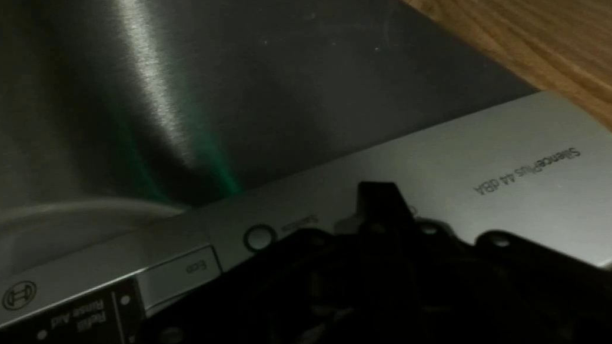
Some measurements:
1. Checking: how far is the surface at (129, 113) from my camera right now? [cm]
25.4
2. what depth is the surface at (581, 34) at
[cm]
31.5
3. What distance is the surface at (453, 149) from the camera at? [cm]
20.8
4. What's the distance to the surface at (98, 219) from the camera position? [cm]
20.0
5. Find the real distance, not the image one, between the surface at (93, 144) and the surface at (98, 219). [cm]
5.6
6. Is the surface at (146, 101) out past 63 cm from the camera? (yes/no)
No.
